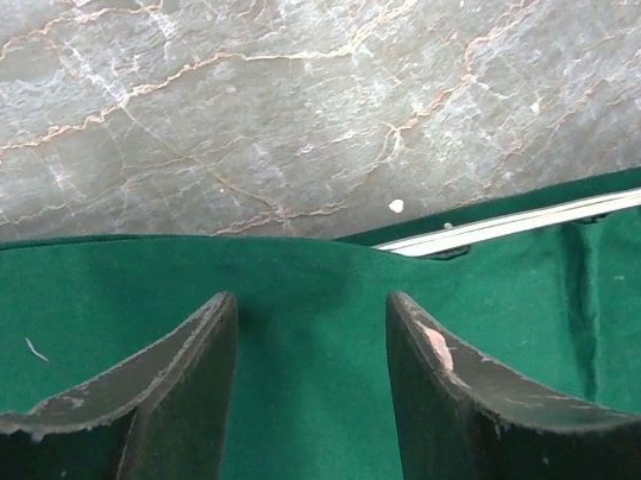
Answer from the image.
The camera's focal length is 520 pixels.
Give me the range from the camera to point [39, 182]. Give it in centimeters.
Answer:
Approx. 19.8 cm.
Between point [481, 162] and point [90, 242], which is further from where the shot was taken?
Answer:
Point [481, 162].
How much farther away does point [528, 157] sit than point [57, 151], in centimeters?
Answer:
Approx. 7.0 cm.
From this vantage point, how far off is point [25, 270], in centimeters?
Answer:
Approx. 17.0 cm.
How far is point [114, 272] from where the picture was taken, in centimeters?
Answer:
Approx. 17.0 cm.
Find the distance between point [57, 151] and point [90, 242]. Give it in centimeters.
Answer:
Approx. 5.5 cm.
